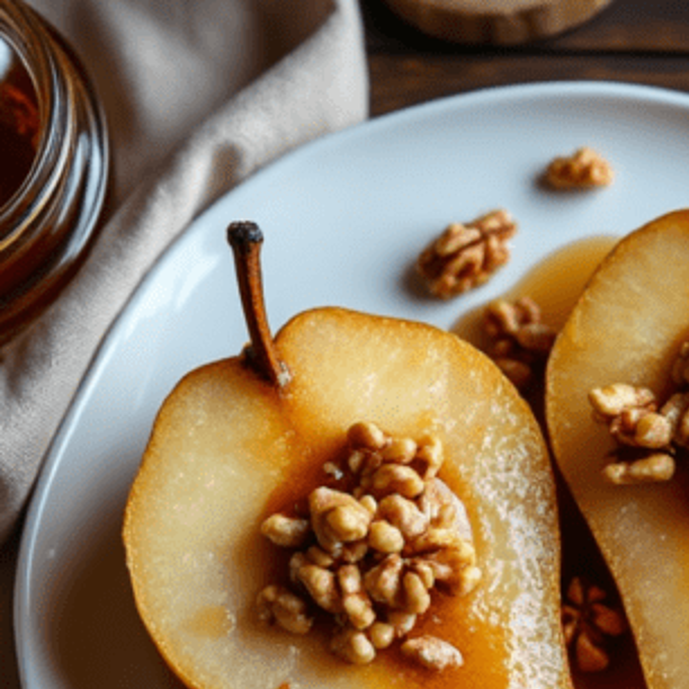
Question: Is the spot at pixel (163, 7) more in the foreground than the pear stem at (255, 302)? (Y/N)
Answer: N.

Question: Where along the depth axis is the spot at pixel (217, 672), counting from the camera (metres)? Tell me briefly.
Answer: The spot at pixel (217, 672) sits about 0.391 metres away.

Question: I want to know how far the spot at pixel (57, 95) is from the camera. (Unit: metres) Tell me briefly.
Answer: It's 0.424 metres away.

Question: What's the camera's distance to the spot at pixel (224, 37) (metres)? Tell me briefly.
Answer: That's 0.457 metres.

